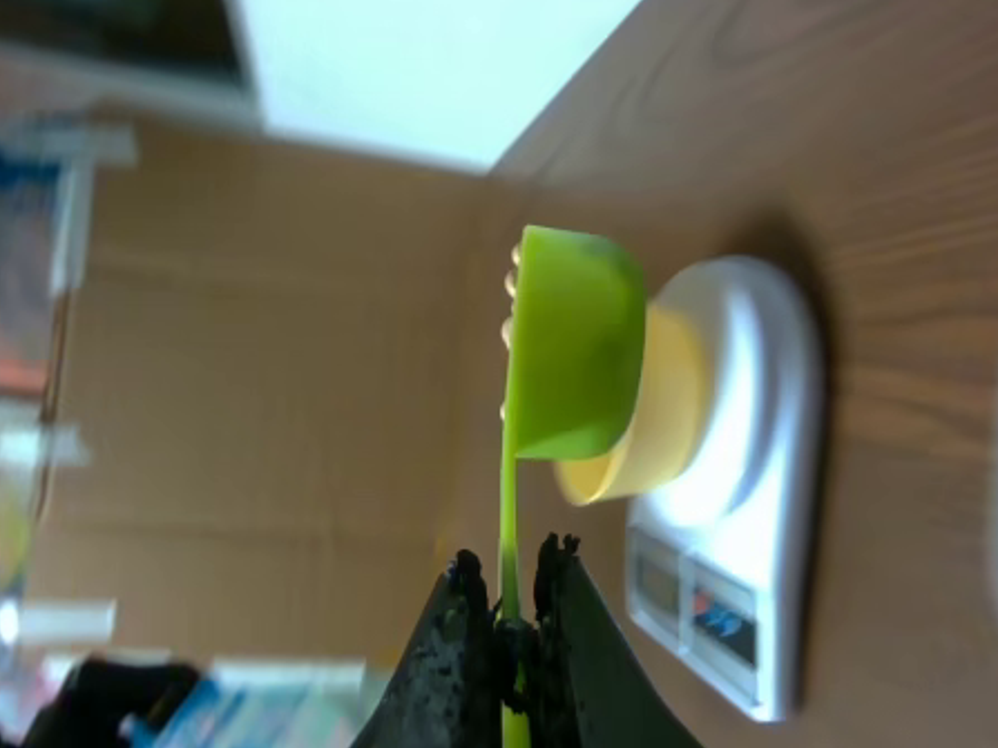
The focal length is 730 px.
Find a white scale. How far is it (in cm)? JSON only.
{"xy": [715, 566], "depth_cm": 36.9}
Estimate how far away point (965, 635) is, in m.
0.251
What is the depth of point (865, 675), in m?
0.292
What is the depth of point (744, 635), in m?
0.342
